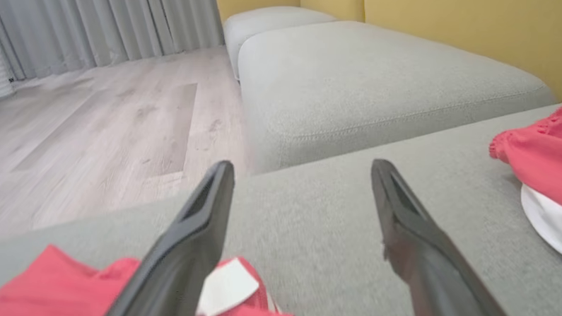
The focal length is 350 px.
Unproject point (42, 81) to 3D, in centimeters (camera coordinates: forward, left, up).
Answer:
(307.5, 208.1, 67.0)

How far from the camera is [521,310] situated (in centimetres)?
18.5

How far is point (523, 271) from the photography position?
0.672 ft

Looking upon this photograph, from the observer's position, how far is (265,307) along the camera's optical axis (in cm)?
19.7

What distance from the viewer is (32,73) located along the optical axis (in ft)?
10.674

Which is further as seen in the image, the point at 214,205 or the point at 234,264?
the point at 234,264

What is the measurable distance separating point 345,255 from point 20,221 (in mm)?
1196

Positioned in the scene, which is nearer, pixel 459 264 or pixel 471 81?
pixel 459 264

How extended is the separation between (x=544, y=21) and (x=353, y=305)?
0.753 m

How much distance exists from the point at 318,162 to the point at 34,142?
1.786 meters

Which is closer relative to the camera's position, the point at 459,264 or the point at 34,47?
the point at 459,264

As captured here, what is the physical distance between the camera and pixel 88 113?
1.985 m

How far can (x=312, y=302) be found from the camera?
216 millimetres

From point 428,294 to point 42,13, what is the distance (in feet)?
12.808

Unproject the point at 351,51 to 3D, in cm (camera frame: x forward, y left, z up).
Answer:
(86.0, -18.1, 27.2)

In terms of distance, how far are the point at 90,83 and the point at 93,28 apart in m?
0.821

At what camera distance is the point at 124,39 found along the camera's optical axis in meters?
3.254

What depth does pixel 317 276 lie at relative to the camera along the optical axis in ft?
0.766

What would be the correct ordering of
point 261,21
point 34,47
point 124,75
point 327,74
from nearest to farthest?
point 327,74 → point 261,21 → point 124,75 → point 34,47

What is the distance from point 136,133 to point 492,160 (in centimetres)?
155.3

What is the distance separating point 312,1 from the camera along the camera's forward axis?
2210 mm

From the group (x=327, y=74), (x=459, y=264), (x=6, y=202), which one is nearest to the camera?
(x=459, y=264)

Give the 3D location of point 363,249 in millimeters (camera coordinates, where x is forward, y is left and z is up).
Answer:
(246, -59, -66)
